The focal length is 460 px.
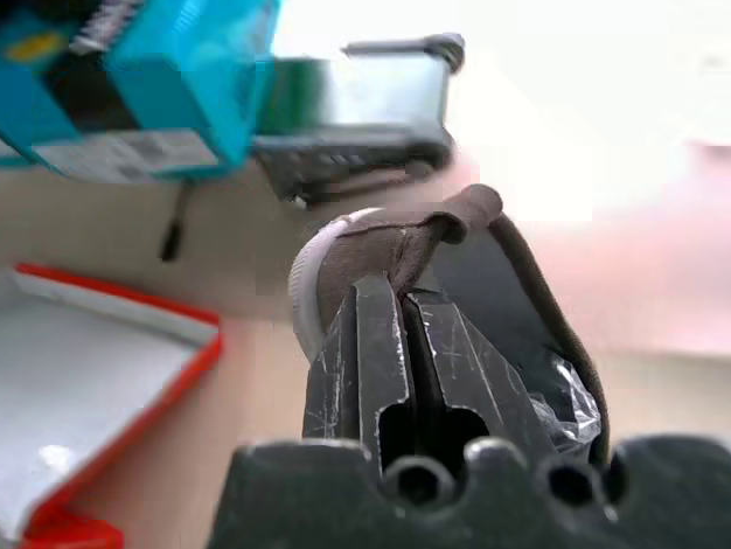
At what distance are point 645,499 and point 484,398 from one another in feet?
0.070

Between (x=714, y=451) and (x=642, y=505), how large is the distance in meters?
0.014

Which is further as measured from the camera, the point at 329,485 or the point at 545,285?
the point at 545,285

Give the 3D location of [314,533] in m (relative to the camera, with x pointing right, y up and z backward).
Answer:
(-0.006, -0.029, -0.050)

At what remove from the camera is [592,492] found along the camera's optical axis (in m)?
0.056

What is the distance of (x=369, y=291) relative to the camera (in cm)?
8.5

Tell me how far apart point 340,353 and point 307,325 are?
2.11 inches

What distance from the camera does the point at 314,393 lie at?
7.0cm

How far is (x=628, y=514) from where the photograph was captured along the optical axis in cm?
5.2

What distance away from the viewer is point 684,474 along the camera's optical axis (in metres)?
0.056

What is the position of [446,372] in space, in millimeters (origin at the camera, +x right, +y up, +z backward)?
(12, -14, -68)

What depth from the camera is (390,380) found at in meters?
0.065

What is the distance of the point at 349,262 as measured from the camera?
124 millimetres

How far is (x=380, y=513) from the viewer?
5.3cm

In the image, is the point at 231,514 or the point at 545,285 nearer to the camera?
the point at 231,514

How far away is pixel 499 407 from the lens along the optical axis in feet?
0.208

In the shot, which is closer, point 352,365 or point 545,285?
point 352,365

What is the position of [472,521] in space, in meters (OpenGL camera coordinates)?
(0.012, -0.029, -0.053)

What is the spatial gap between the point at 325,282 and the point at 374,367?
6.3 cm

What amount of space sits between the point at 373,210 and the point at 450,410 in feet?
0.254
